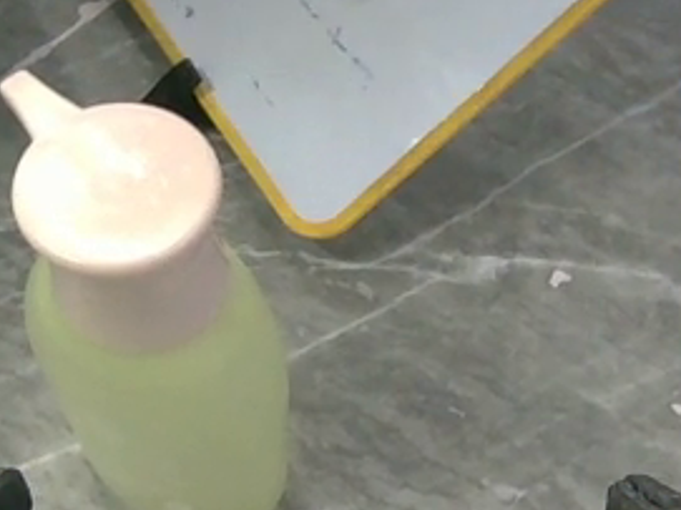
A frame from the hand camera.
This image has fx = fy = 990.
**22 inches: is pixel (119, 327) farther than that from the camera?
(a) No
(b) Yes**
(a) No

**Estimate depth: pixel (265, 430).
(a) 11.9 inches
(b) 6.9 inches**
(a) 11.9 inches

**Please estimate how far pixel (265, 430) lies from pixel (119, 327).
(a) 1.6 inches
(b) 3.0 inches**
(b) 3.0 inches

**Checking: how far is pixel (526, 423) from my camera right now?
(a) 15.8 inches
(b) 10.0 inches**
(a) 15.8 inches

